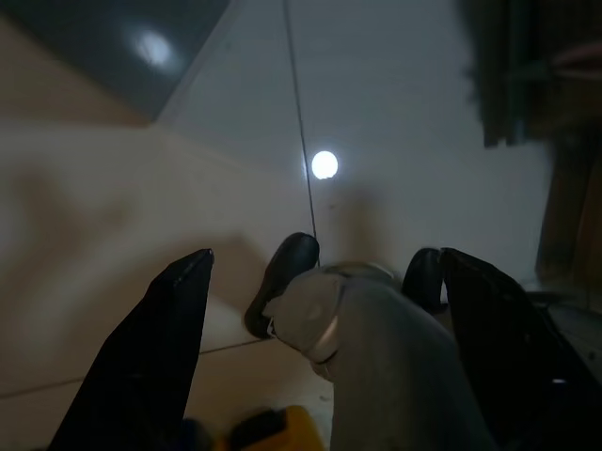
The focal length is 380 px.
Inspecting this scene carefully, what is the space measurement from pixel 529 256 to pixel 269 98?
0.550 meters

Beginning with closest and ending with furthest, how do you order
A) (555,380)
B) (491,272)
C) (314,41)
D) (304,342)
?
(555,380), (491,272), (304,342), (314,41)

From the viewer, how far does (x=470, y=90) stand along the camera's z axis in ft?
2.113

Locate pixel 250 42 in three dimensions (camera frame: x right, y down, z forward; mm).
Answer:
(-82, -273, 574)

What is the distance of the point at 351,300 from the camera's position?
0.266m

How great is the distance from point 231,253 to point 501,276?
0.557m

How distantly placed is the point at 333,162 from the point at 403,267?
221mm

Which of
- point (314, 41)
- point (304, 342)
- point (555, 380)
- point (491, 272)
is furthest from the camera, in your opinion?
point (314, 41)

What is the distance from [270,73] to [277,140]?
4.01 inches

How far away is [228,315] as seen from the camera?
636mm

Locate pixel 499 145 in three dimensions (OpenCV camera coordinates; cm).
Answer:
(34.2, -13.8, 66.9)

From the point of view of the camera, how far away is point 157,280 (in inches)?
3.50

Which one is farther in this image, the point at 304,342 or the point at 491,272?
the point at 304,342

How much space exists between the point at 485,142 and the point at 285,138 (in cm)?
35.1

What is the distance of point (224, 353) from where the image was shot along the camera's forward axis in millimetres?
658

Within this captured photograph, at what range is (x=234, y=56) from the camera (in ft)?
1.878

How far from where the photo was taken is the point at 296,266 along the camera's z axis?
60.2 centimetres

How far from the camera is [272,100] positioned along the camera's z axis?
23.54 inches

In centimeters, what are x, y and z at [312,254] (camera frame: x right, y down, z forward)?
(1.3, 5.0, 62.4)

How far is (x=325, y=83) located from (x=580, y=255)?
583 mm

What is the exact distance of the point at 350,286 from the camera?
0.284 m

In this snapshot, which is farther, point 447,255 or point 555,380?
point 447,255

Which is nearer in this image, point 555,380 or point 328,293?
point 555,380
